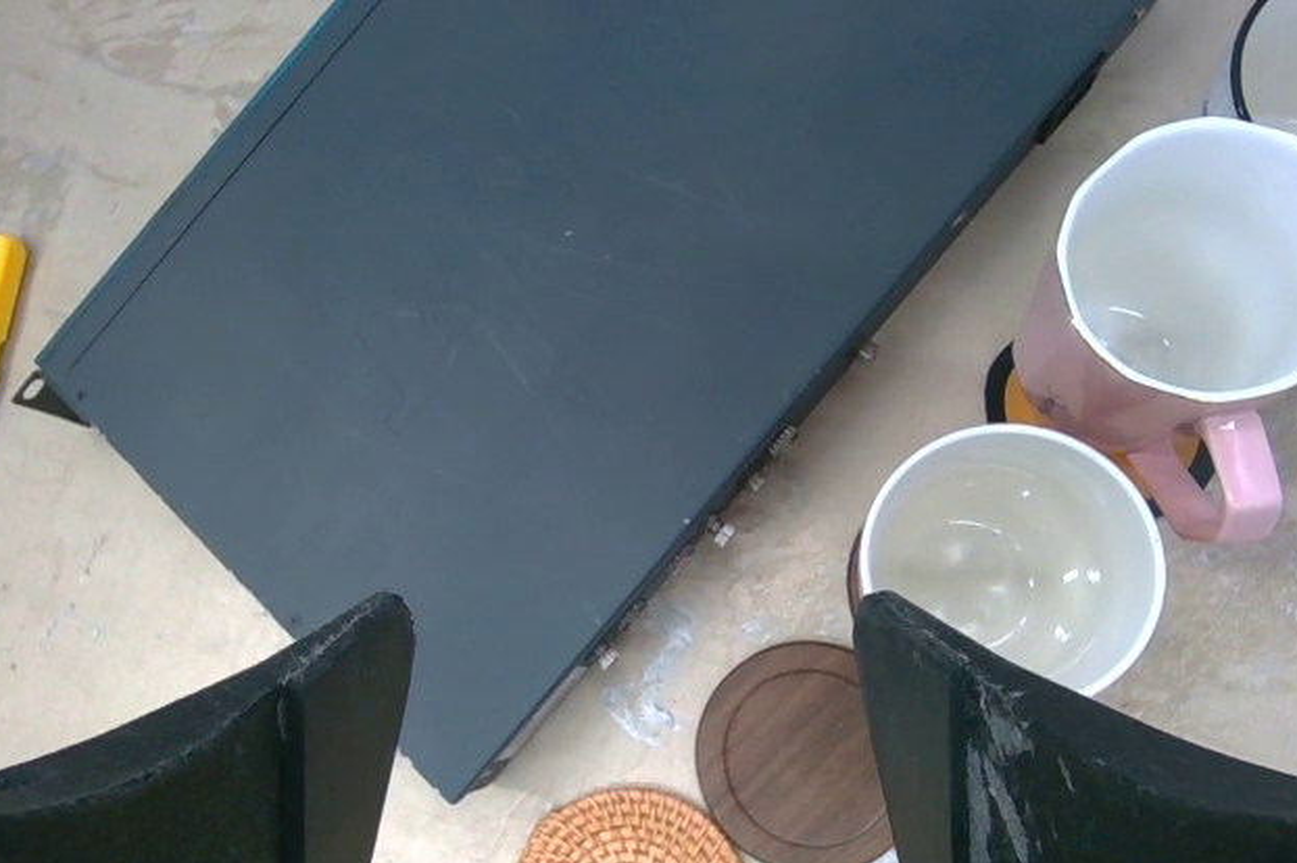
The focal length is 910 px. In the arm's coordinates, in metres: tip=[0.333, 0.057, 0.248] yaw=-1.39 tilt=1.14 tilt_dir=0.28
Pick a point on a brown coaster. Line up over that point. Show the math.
Brown coaster: pixel (789, 766)
Going straight down, the gripper lands at: (766, 679)
Error right in the picture ≈ 0.008 m
Error up in the picture ≈ -0.033 m
Picture right, in the arm's axes = (cos(yaw), sin(yaw)) = (cos(-1.39), sin(-1.39)) = (0.180, -0.984)
Picture up, in the arm's axes = (-sin(yaw), cos(yaw)) = (0.984, 0.180)
Move = error right × picture right + error up × picture up = 0.008 × (0.180, -0.984) + (-0.033) × (0.984, 0.180) = (-0.031, -0.014) m
Target = tip + move = (0.333, 0.057) + (-0.031, -0.014) = (0.302, 0.043) m
Distance to move = √((-0.031)² + (-0.014)²) = 0.034 m
Lined up already (within 0.02 m)? 0.034 ≥ 0.02, so no
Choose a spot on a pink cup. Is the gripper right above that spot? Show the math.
Pink cup: pixel (1206, 290)
Going straight down, the gripper lands at: (766, 679)
Error right in the picture ≈ 0.155 m
Error up in the picture ≈ 0.119 m
Picture right, in the arm's axes = (cos(yaw), sin(yaw)) = (cos(-1.39), sin(-1.39)) = (0.180, -0.984)
Picture up, in the arm's axes = (-sin(yaw), cos(yaw)) = (0.984, 0.180)
Move = error right × picture right + error up × picture up = 0.155 × (0.180, -0.984) + 0.119 × (0.984, 0.180) = (0.145, -0.131) m
Target = tip + move = (0.333, 0.057) + (0.145, -0.131) = (0.478, -0.074) m
Distance to move = √(0.145² + (-0.131)²) = 0.195 m
Lined up (within 0.02 m)? 0.195 ≥ 0.02, so no
